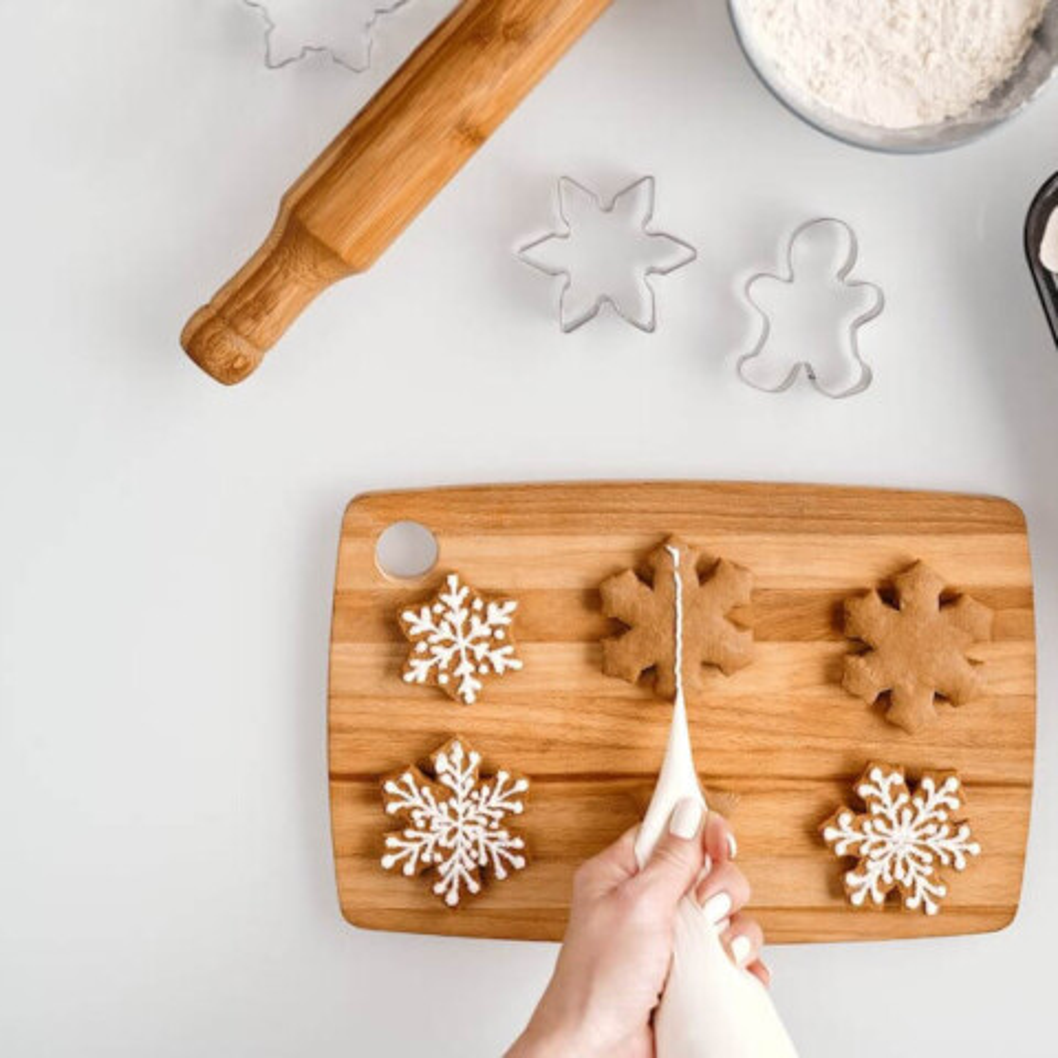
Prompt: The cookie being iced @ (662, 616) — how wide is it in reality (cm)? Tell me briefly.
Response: A grasp on the cookie being iced @ (662, 616) requires a jaw opening of about 7.4 centimeters.

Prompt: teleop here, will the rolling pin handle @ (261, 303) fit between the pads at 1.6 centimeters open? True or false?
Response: False.

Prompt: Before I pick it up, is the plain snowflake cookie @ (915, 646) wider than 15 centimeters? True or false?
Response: False.

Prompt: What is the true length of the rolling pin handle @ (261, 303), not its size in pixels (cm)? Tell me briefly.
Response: Physically, the rolling pin handle @ (261, 303) is about 7.6 centimeters in length.

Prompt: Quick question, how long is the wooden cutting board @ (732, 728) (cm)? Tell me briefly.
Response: Tip to tip, the wooden cutting board @ (732, 728) measures about 32.6 centimeters.

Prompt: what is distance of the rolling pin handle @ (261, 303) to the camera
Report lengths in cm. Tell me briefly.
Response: The camera is separated from the rolling pin handle @ (261, 303) by 94.1 centimeters.

